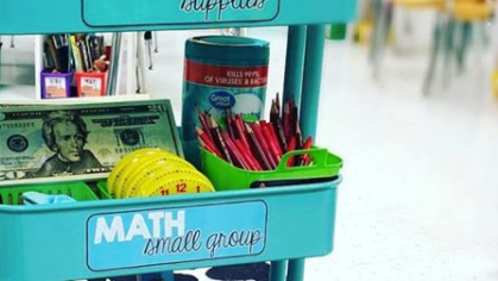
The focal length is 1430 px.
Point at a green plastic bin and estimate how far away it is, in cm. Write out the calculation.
Position in the image: (277, 175)
Opposite edges: (205, 174), (342, 164)
Apparent span = √((342 - 205)² + (174 - 164)²) = 137 px
Physical span ≈ 15.9 cm
Distance = focal length · physical span / apparent span = 1430 · 15.9 / 137 = 166.0 cm
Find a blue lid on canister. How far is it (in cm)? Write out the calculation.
Position in the image: (227, 50)
Opposite edges: (184, 49), (269, 52)
Apparent span = √((269 - 184)² + (52 - 49)²) = 85 px
Physical span ≈ 10.4 cm
Distance = focal length · physical span / apparent span = 1430 · 10.4 / 85 = 175.0 cm
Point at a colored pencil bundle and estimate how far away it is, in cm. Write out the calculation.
Position in the image: (256, 138)
Opposite edges: (197, 136), (311, 139)
Apparent span = √((311 - 197)² + (139 - 136)²) = 114 px
Physical span ≈ 13.6 cm
Distance = focal length · physical span / apparent span = 1430 · 13.6 / 114 = 170.6 cm
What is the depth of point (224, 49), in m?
1.75
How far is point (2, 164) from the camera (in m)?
1.70
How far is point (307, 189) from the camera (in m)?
1.62
